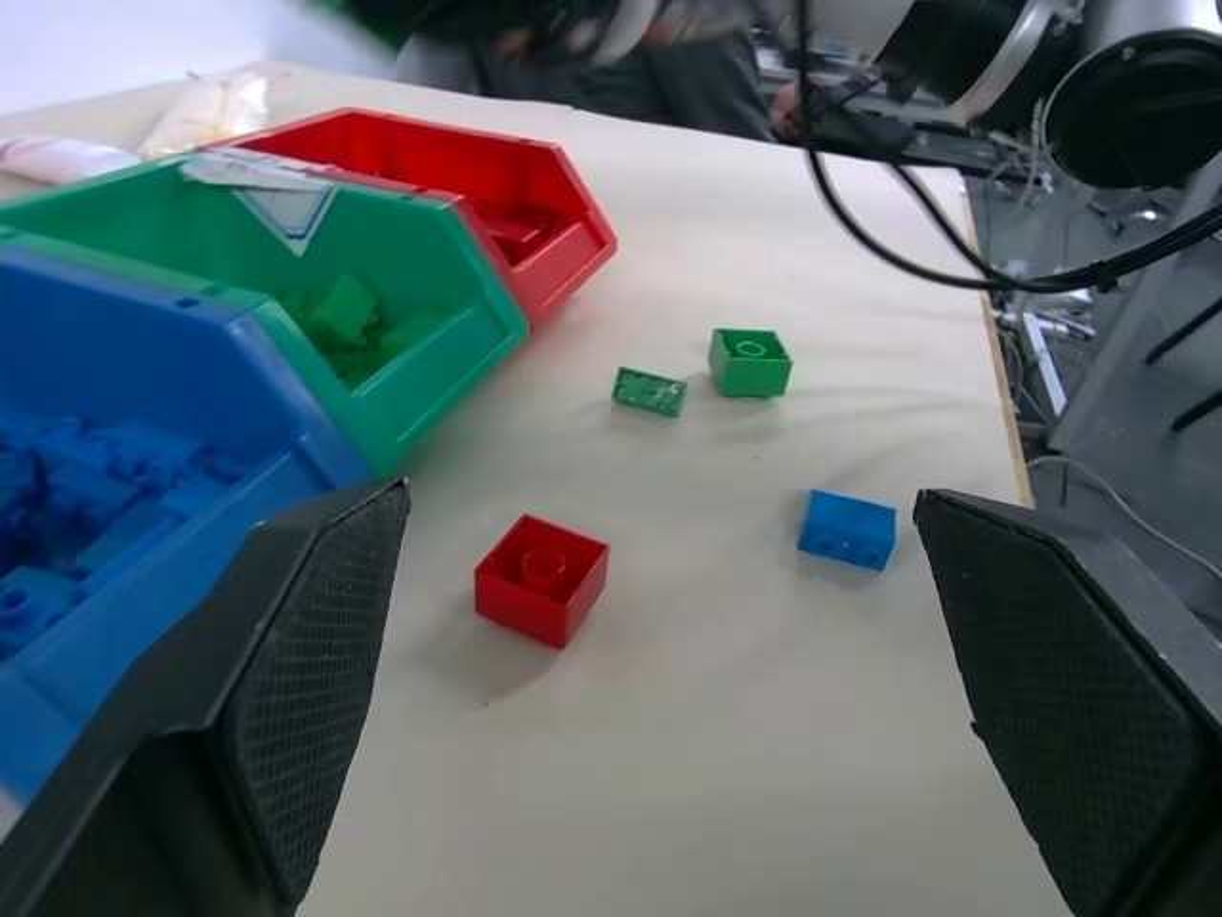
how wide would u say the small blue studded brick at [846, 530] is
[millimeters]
Best guess: 31 mm.
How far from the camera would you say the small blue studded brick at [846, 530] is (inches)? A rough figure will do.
10 in from the camera.
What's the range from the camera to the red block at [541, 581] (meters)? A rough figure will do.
Estimated at 0.22 m.
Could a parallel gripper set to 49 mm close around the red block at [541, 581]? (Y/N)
Y
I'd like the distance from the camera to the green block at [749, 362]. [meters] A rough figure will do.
About 0.34 m from the camera.
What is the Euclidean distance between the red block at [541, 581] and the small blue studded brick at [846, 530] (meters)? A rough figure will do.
0.11 m
